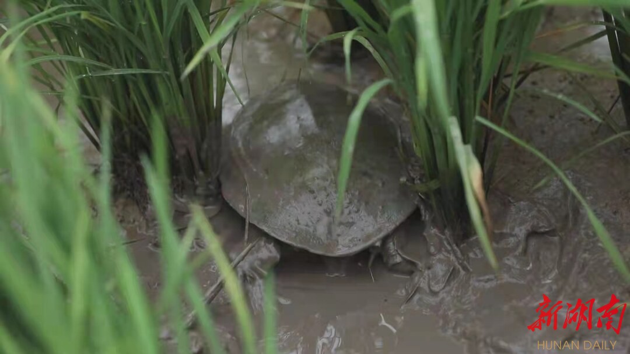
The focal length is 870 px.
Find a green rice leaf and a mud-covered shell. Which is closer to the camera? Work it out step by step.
Green rice leaf: at (352, 140), depth ≈ 66.4 cm
Mud-covered shell: at (310, 168), depth ≈ 91.6 cm
Compare the depths: 66.4 < 91.6
Closer: green rice leaf
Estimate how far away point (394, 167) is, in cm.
92.9
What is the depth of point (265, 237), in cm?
91.7
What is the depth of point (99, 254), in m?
0.646
